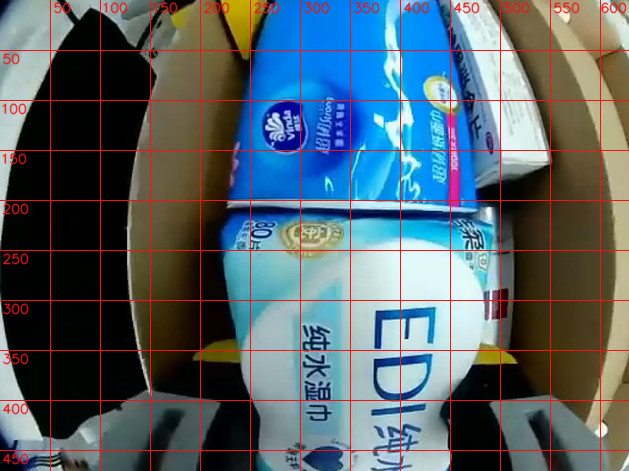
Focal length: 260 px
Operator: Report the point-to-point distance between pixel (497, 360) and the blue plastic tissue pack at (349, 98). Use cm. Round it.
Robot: Approximately 11 cm.
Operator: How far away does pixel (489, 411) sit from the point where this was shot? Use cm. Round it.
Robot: 5 cm.
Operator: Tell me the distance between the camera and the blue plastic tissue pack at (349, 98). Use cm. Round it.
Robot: The camera is 8 cm from the blue plastic tissue pack at (349, 98).
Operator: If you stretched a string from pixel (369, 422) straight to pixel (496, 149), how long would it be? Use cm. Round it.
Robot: About 10 cm apart.
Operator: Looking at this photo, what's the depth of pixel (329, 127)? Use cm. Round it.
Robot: 8 cm from the camera.
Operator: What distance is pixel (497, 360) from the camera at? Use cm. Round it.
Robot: 7 cm or so.
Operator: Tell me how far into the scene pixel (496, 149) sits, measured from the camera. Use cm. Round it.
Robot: About 8 cm from the camera.
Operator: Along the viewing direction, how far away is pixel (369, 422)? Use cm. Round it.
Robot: I'd say 6 cm.
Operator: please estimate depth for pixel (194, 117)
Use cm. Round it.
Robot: About 9 cm from the camera.
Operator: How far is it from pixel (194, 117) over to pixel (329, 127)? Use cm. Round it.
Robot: Best guess: 6 cm.
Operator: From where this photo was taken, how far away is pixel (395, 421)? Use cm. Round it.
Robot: Looks like 6 cm.
